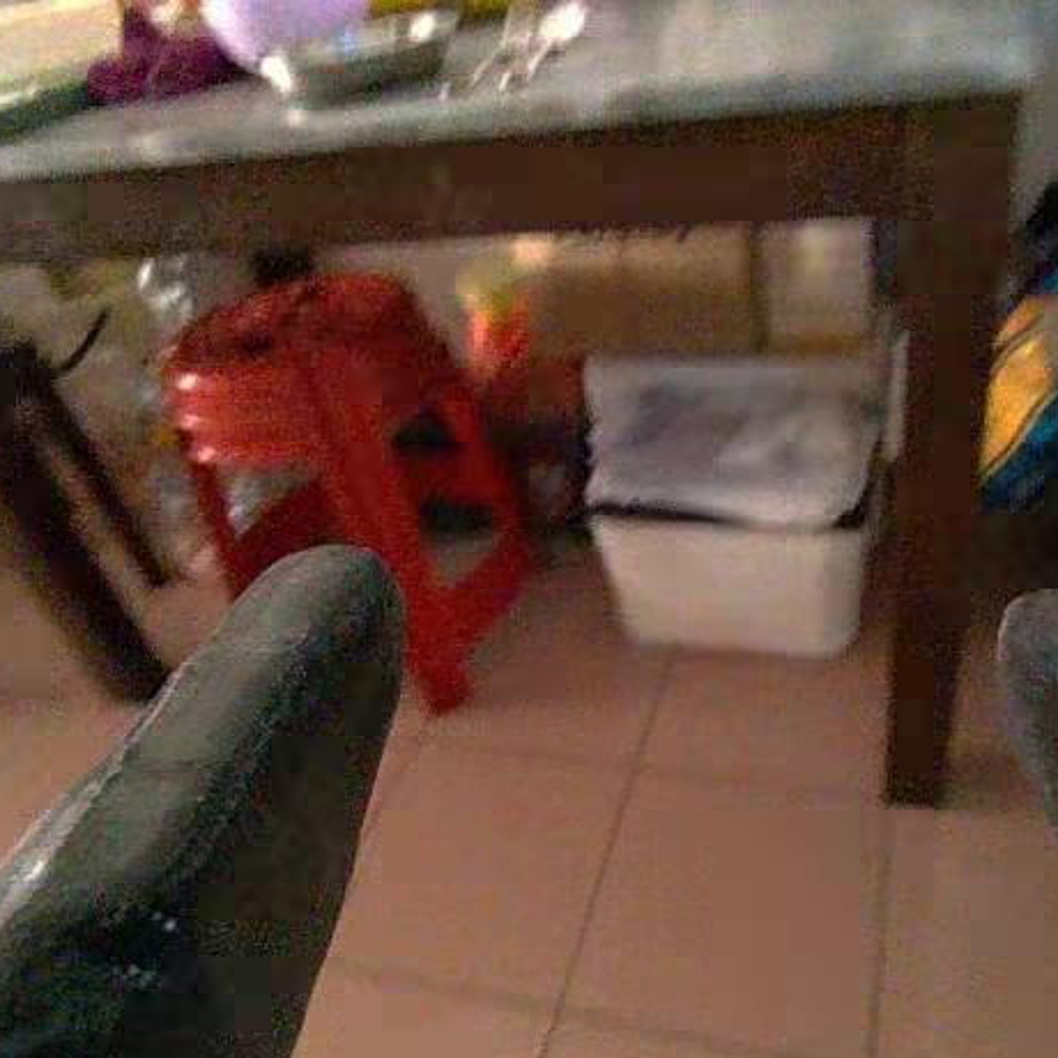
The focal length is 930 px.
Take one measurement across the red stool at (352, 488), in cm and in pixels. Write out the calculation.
True size ≈ 54.0 cm
Endpoints: (272, 287), (440, 708)
Size in the image = sqrt((440 - 272)^2 + (708 - 287)^2) = 453 px
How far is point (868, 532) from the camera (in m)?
1.033
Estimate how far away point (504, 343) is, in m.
1.298
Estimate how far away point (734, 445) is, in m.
1.060
